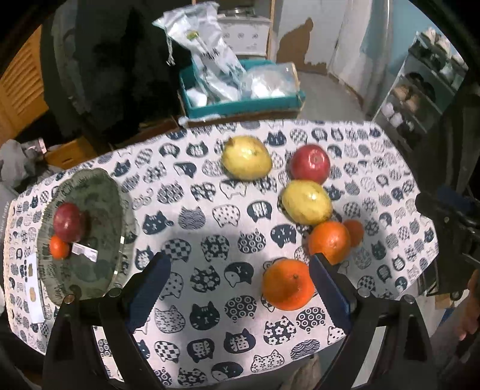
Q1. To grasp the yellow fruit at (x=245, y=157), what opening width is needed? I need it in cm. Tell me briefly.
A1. It's about 7.5 centimetres across.

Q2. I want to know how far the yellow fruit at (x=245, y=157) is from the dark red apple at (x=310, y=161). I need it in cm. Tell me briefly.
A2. I'd say 10.5 centimetres.

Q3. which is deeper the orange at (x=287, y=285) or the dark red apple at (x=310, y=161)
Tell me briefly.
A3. My answer is the dark red apple.

